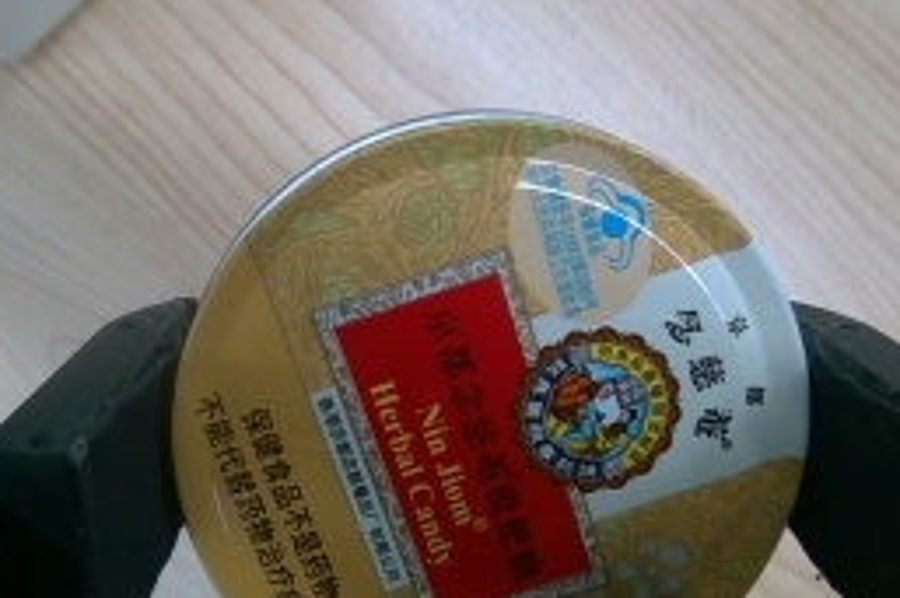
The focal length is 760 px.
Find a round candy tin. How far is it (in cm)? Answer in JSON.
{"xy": [492, 396], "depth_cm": 7.7}
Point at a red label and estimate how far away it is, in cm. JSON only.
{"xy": [435, 354], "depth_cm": 7.6}
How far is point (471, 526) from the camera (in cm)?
7.9
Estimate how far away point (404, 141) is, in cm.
7.4
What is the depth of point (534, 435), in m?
0.078
